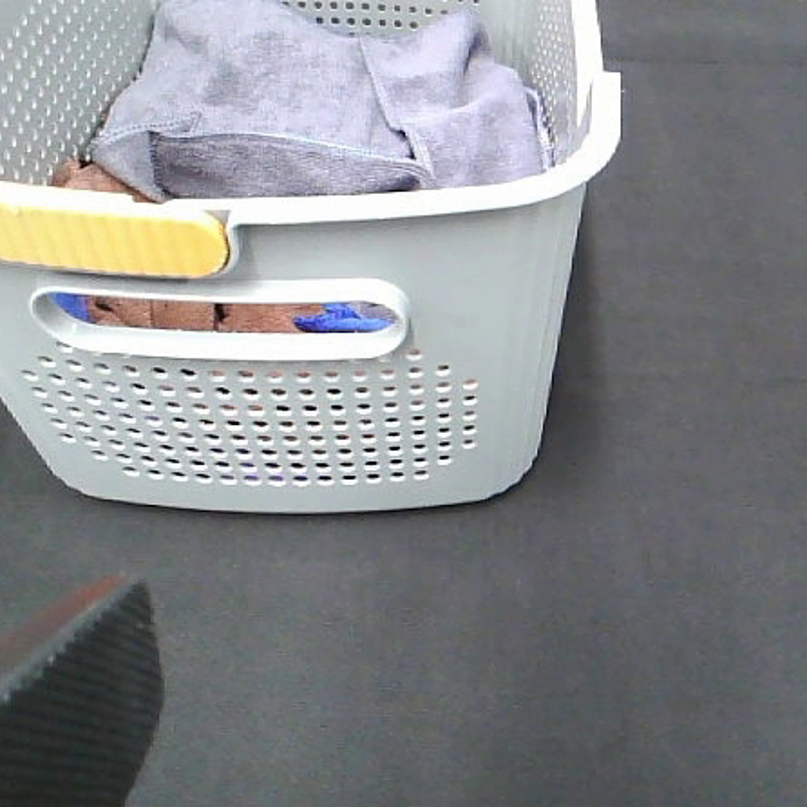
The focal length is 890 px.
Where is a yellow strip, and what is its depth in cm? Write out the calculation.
Position in the image: (76, 232)
Opposite edges: (73, 271), (82, 190)
Span in the image = sqrt((82 - 73)^2 + (271 - 190)^2) = 81 px
Actual span ≈ 2.5 cm
Depth = focal length * actual span / span in the image = 890 * 2.5 / 81 = 27.5 cm
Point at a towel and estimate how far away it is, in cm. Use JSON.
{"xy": [317, 100], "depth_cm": 51.4}
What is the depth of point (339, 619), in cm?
38.3
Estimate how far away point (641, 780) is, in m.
0.35
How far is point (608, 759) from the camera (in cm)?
35.1
